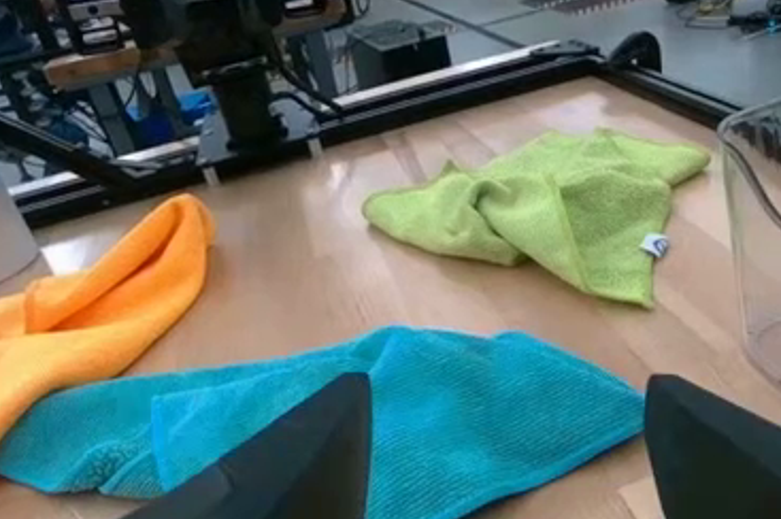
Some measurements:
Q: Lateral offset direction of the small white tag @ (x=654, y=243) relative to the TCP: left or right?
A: right
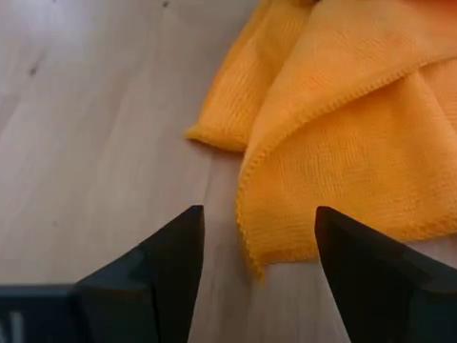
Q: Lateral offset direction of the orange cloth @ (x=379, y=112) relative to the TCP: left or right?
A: right
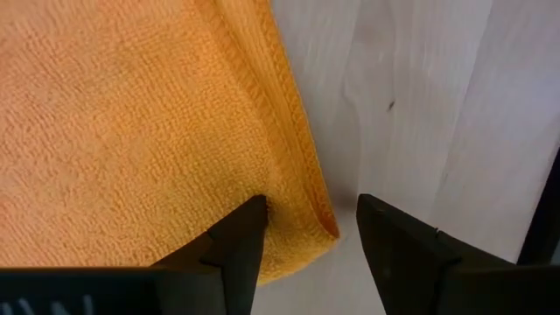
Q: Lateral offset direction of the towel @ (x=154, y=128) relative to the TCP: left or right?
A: left
